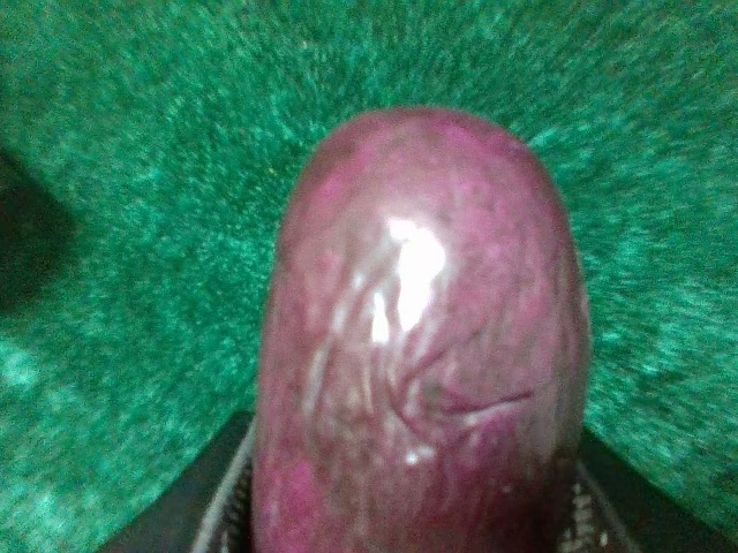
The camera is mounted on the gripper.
How far off is the spot at pixel (310, 20) from whoever took this picture? Report lengths in cm.

Close to 15.3 centimetres.

Estimate the distance between the camera and the spot at pixel (487, 255). Report lengths in cm.

Around 7.7 centimetres.

Camera distance of the spot at pixel (191, 63)? Report lengths in cm.

15.5 centimetres.

